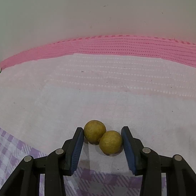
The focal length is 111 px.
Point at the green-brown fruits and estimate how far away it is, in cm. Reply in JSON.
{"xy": [110, 142], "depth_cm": 10.0}
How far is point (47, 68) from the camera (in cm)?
25.2
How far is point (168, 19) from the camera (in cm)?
24.8
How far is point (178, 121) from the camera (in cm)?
12.4
